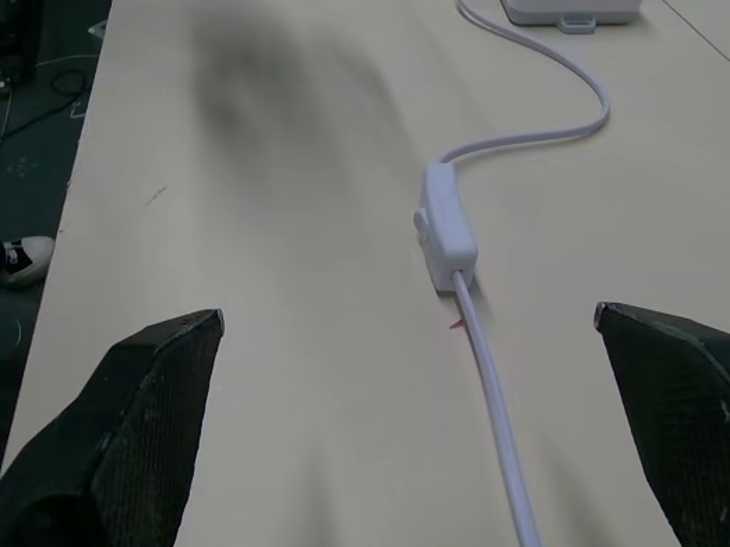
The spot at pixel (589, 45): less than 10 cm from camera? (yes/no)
No
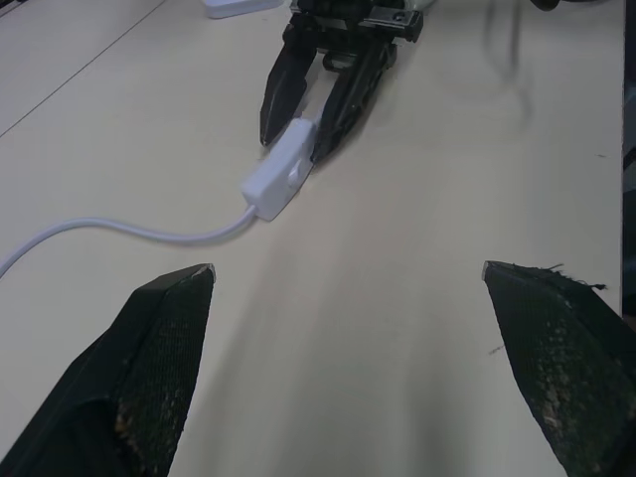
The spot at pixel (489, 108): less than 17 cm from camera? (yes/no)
No
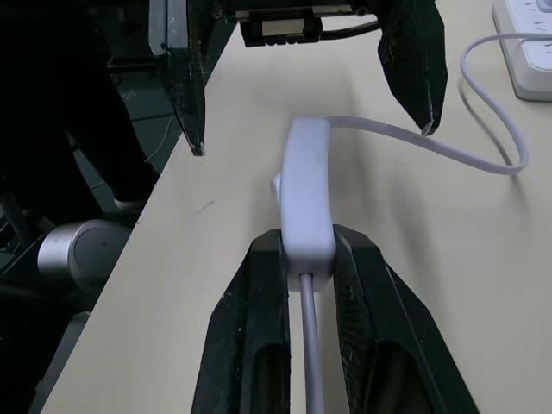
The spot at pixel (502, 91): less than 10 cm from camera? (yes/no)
No
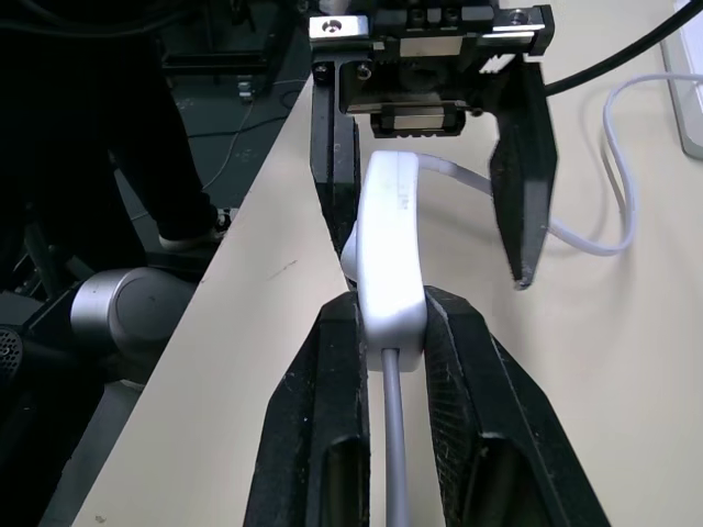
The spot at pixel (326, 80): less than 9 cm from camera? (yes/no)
No
